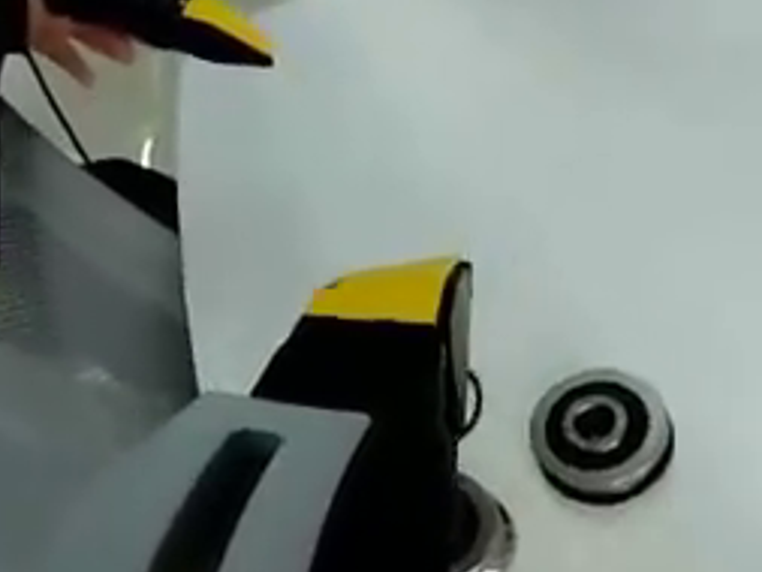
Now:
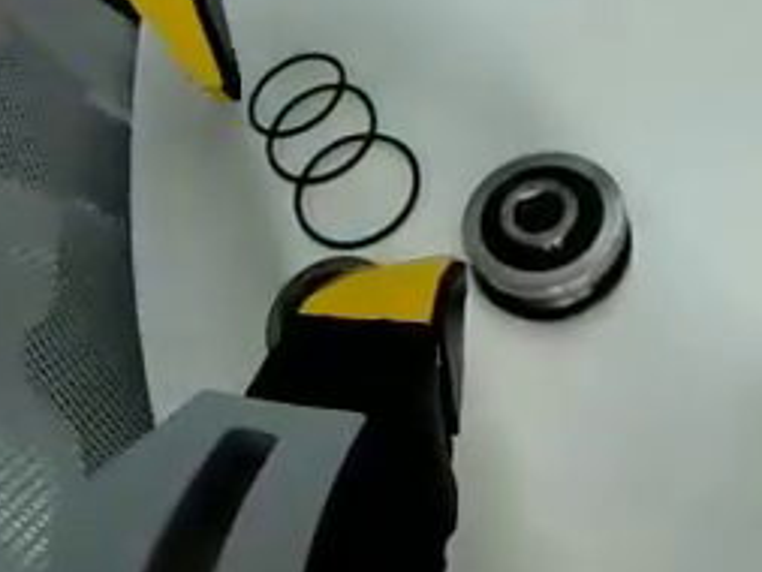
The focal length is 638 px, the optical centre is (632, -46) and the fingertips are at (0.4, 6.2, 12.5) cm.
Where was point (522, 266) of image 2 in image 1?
[582, 466]
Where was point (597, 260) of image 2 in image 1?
[646, 455]
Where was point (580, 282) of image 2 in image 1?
[632, 474]
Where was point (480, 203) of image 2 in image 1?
[543, 414]
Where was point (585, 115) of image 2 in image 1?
[607, 314]
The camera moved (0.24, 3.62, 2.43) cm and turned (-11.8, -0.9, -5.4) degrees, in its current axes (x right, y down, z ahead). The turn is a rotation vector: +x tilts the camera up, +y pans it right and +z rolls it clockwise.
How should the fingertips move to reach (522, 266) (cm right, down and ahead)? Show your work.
In image 1: (582, 466)
Lens distortion: too large to triangulate
Depth ≈ 13.6 cm
Right of the camera ≈ -2.6 cm
Down from the camera ≈ 7.4 cm
From the fingertips = (right, down, depth) - fingertips = (-2.6, 7.4, 13.6) - (0.4, 6.2, 12.5) = (-3.0, 1.2, 1.1) cm
Would the fingertips close on that exact spot? maybe
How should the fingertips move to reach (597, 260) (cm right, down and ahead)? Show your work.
In image 1: (646, 455)
Lens distortion: too large to triangulate
Depth ≈ 13.8 cm
Right of the camera ≈ -0.8 cm
Down from the camera ≈ 7.2 cm
From the fingertips = (right, down, depth) - fingertips = (-0.8, 7.2, 13.8) - (0.4, 6.2, 12.5) = (-1.2, 1.0, 1.3) cm
Would the fingertips close on that exact spot? maybe
